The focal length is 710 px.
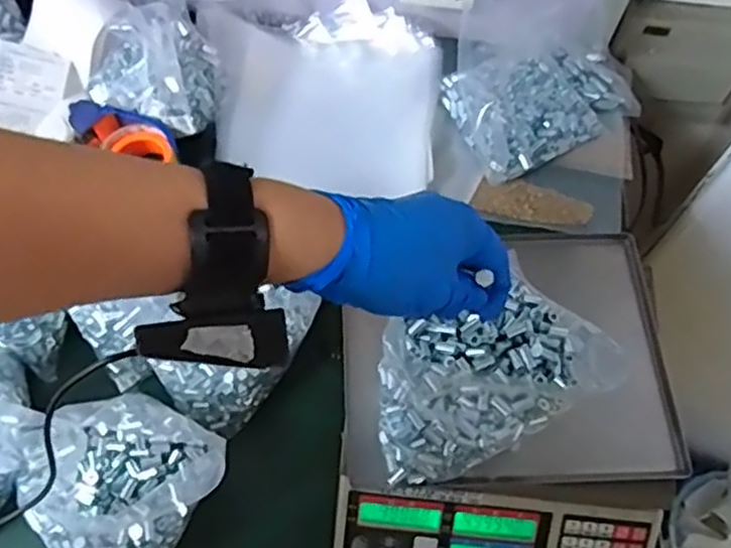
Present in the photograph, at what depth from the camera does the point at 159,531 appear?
0.580 metres

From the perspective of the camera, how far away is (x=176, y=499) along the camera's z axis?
585 mm

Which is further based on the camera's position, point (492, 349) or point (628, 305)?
point (628, 305)

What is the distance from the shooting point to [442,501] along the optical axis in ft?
1.943

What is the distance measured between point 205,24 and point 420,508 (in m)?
0.620

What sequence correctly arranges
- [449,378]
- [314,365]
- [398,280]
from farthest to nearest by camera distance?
[314,365] → [449,378] → [398,280]

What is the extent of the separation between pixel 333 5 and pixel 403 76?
0.423ft

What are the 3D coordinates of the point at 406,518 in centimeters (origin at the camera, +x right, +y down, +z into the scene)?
(3.5, 21.0, 60.5)

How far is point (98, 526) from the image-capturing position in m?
0.568

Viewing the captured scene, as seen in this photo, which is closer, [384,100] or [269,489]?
[269,489]

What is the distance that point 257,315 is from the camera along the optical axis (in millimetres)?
338

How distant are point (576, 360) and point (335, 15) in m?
0.556

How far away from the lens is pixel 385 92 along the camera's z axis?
33.85 inches

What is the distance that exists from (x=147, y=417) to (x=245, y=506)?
0.441 feet

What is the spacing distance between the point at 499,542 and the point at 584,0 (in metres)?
0.609

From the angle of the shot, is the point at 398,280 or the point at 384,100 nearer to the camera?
the point at 398,280

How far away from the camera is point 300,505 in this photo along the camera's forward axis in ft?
2.178

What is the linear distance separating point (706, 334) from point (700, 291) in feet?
0.214

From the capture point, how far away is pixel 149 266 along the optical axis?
315 millimetres

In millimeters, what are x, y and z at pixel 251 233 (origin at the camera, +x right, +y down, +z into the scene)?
(-51, -18, 318)

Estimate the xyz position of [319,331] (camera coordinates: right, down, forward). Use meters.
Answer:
(-0.046, 0.057, 0.700)

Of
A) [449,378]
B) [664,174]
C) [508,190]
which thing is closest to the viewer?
[449,378]

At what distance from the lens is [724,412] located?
1.025m
